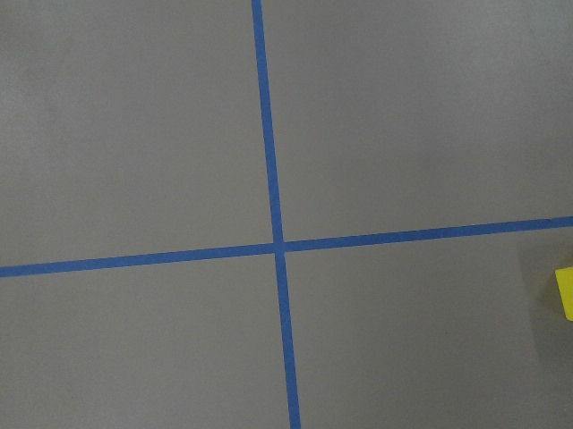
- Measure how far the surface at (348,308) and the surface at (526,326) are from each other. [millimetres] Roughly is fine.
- Close to 172mm.
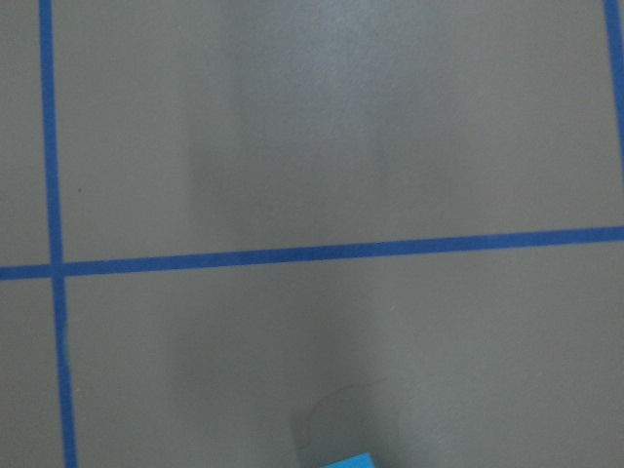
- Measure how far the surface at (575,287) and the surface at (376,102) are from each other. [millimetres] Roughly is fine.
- Close to 180mm.
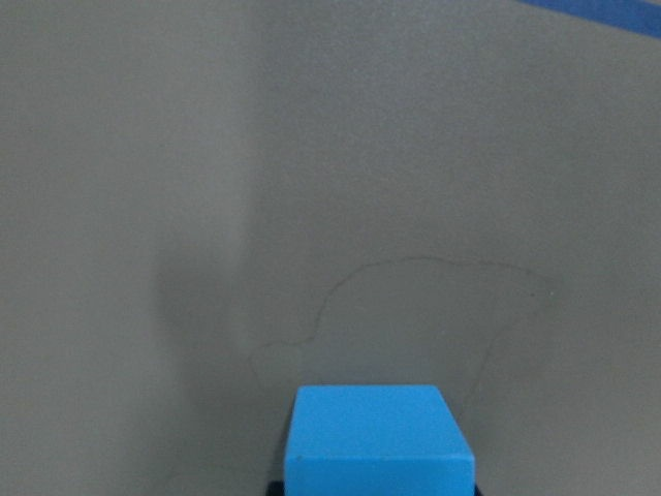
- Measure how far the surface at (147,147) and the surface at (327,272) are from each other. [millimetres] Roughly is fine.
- Close to 76mm.
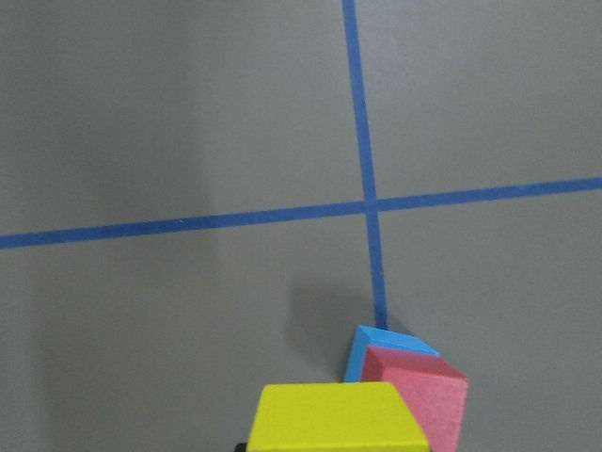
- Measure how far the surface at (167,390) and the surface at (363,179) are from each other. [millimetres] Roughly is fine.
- Close to 214mm.
